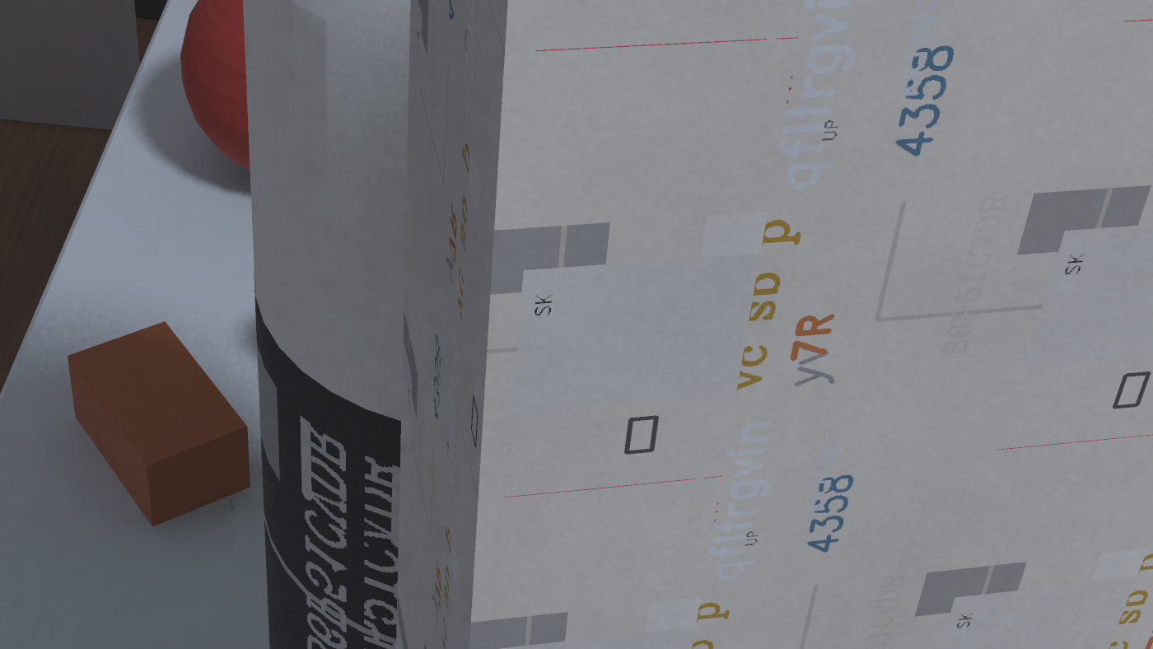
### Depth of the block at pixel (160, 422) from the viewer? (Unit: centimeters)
52.9

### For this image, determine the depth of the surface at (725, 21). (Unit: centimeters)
17.7

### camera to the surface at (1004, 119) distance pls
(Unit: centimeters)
19.1

